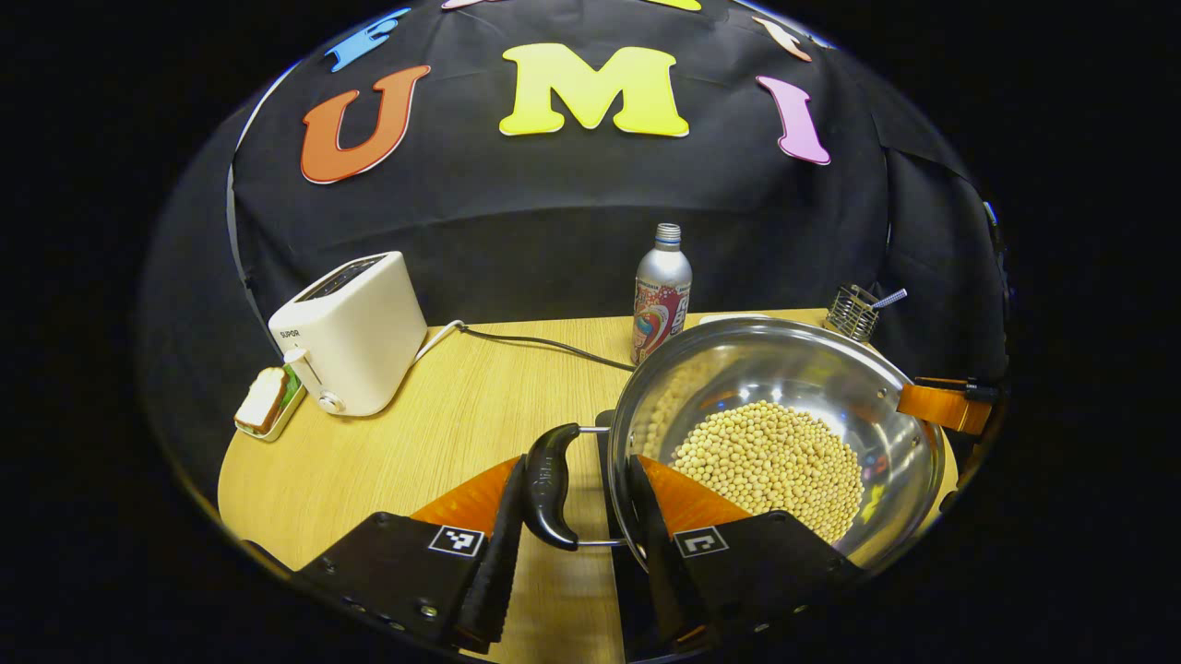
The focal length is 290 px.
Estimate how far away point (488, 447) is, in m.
0.255
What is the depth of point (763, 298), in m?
0.569
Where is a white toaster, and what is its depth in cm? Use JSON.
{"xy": [351, 326], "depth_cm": 23.1}
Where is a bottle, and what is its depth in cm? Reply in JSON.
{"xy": [662, 273], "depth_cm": 27.7}
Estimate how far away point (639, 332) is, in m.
0.329
